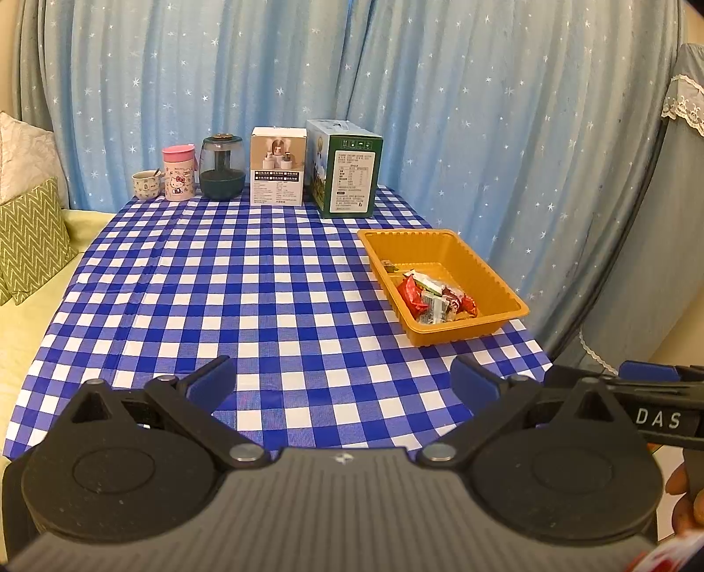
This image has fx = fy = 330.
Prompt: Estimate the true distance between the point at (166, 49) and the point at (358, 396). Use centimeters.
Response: 119.5 cm

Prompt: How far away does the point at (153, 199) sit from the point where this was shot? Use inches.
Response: 30.7 in

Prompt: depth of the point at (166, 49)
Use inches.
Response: 31.5 in

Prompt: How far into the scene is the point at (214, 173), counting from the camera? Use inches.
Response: 31.3 in

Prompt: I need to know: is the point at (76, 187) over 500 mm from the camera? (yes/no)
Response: yes

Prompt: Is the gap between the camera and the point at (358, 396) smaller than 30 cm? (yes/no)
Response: no

